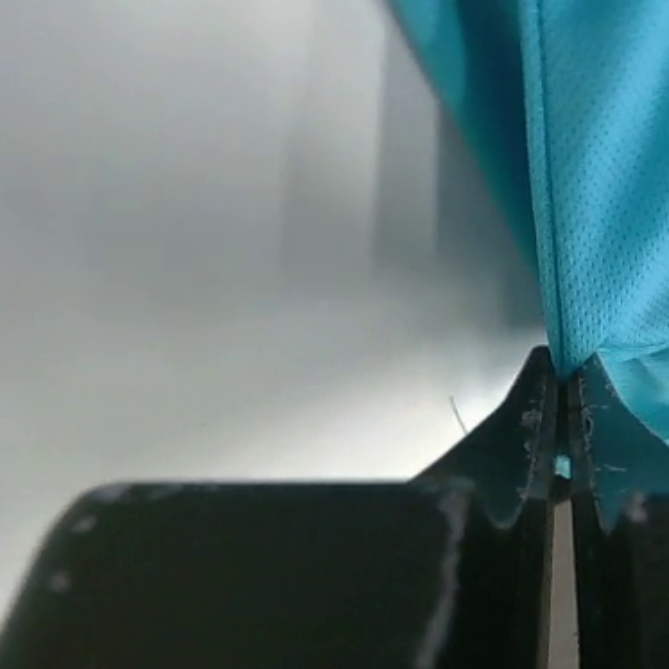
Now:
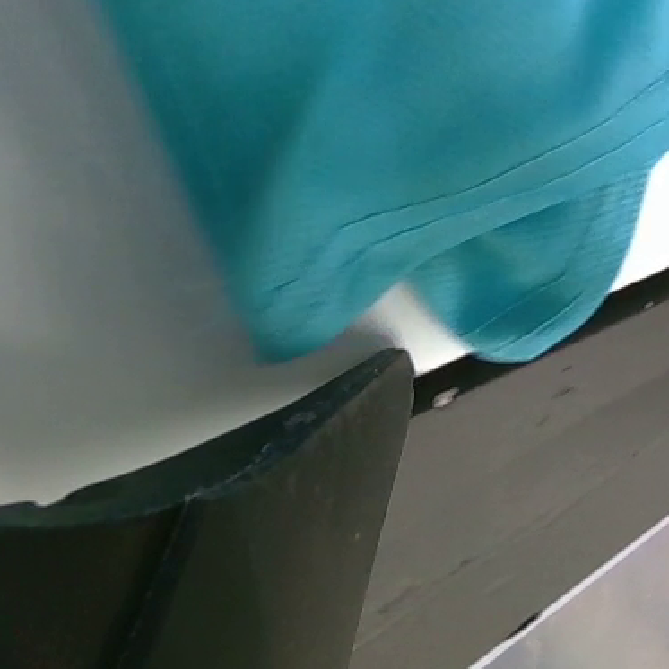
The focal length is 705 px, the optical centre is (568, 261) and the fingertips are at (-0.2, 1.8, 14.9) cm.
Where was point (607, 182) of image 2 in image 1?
out of view
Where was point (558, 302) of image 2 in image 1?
out of view
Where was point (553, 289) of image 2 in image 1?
out of view
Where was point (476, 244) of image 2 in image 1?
[636, 365]
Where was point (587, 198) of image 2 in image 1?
out of view
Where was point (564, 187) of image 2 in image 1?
out of view
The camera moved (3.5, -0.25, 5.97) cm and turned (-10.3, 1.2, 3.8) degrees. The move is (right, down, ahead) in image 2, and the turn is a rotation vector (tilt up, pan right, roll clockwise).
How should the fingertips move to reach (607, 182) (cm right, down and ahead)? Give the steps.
In image 1: out of view, so can't triangulate
Depth ≈ 15.1 cm
Right of the camera = (x − centre x) × depth / focal length = (607 − 568) × 15.1 / 705 = 0.8 cm
Down from the camera = (y − centre y) × depth / focal length = (182 − 261) × 15.1 / 705 = -1.7 cm
From the fingertips = (right, down, depth) − fingertips = (0.8, -1.7, 15.1) − (-0.2, 1.8, 14.9) = (1.0, -3.5, 0.2) cm
Between the fingers? no
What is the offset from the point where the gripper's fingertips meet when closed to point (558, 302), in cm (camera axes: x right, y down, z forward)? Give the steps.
In image 1: out of view, so can't triangulate
Depth ≈ 15.7 cm
Right of the camera = (x − centre x) × depth / focal length = (558 − 568) × 15.7 / 705 = -0.2 cm
Down from the camera = (y − centre y) × depth / focal length = (302 − 261) × 15.7 / 705 = 0.9 cm
From the fingertips = (right, down, depth) − fingertips = (-0.2, 0.9, 15.7) − (-0.2, 1.8, 14.9) = (0.0, -0.9, 0.8) cm
Between the fingers? maybe
